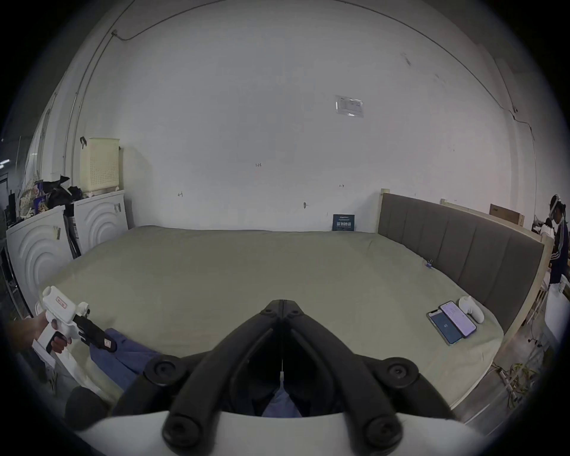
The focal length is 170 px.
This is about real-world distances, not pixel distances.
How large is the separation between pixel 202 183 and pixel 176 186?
0.248 m

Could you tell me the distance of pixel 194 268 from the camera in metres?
0.634

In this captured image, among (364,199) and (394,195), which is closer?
(394,195)

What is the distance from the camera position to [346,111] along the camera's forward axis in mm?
1019

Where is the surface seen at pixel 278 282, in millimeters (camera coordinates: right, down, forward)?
(-24, 193, 585)

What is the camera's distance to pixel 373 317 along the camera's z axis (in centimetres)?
39.7

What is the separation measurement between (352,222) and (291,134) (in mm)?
797

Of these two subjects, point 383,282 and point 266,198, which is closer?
point 383,282

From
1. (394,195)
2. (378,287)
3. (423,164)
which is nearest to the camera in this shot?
(378,287)

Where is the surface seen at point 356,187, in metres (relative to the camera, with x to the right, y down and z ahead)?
(0.534, -0.305, 1.173)

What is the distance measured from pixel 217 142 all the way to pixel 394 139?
54.72 inches

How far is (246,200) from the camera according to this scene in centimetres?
118.0

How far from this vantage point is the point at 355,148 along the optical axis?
1096mm

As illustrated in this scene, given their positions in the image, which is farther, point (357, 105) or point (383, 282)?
point (357, 105)

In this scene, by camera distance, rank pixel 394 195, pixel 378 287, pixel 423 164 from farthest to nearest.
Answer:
1. pixel 423 164
2. pixel 394 195
3. pixel 378 287

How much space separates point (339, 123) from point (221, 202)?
1053mm

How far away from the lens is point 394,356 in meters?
0.264

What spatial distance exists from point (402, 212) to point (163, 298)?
1239 mm

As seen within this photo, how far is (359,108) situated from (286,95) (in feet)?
1.861

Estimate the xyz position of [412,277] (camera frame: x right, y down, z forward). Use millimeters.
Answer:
(523, 199, 544)

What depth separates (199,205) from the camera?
1180 mm

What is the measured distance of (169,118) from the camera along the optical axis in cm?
97.9

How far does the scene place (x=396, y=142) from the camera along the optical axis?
1068 millimetres
